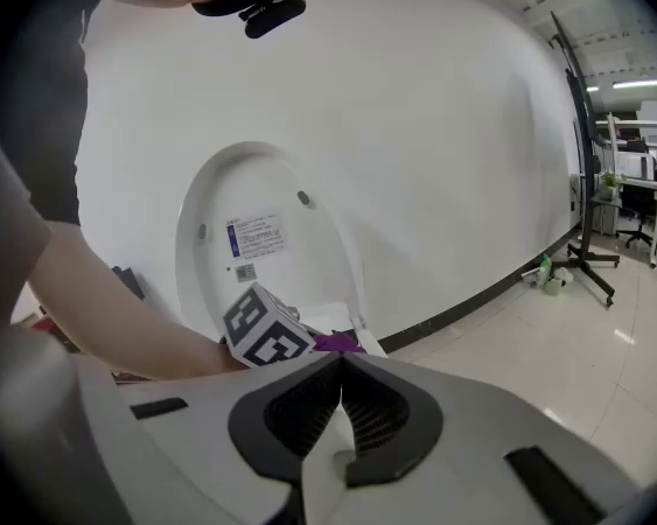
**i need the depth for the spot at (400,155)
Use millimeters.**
Estimated at 593 mm.

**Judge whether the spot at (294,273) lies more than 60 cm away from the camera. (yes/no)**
No.

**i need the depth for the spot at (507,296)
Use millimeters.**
Its depth is about 847 mm.

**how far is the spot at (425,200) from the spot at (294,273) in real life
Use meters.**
Around 0.608 m.

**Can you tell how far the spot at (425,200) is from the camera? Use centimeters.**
65.2 cm from the camera.

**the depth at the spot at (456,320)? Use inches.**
Looks like 34.2 in.

